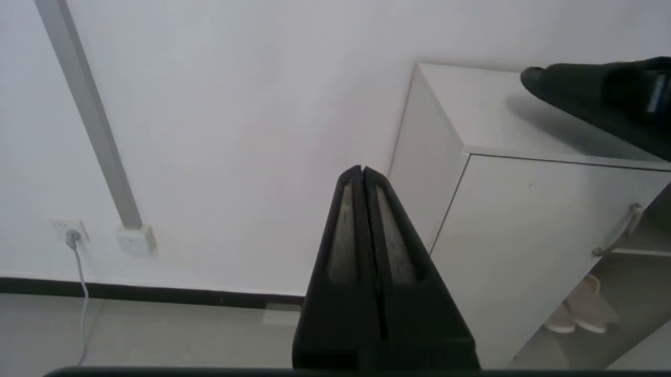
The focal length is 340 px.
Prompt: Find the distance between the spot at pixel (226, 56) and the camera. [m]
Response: around 0.618 meters

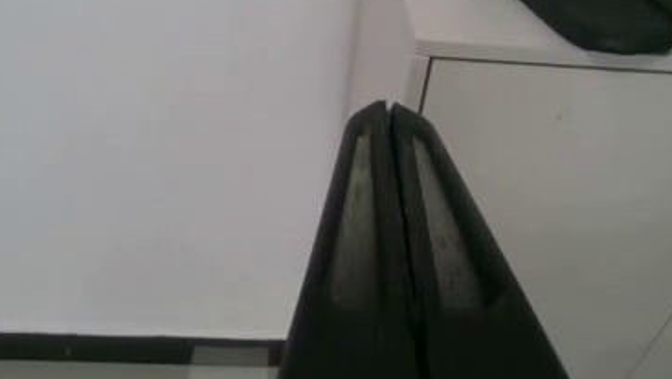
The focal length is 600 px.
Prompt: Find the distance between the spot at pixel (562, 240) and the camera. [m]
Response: around 0.466 meters

